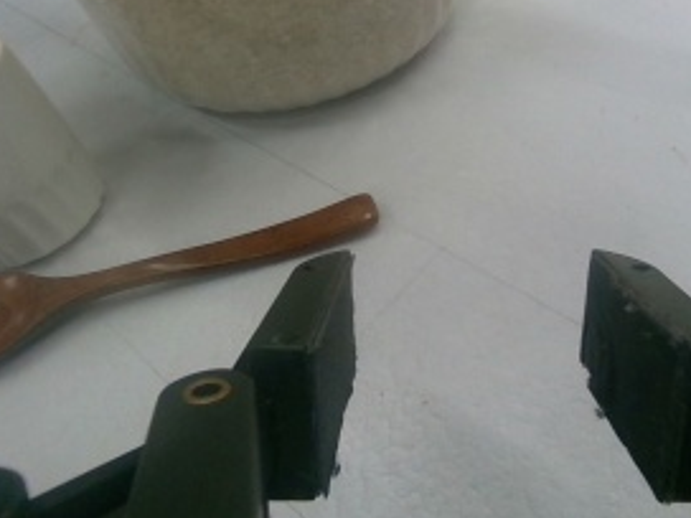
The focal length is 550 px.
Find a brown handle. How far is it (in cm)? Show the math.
Pixel: (344, 219)
Edges: (61, 298), (377, 210)
Apparent span = √((377 − 61)² + (298 − 210)²) = 328 px
True span ≈ 11.4 cm
Depth = focal length × true span / apparent span = 550 × 11.4 / 328 = 19.1 cm
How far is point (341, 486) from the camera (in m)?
0.15
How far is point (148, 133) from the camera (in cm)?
25.8
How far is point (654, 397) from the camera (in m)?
0.08
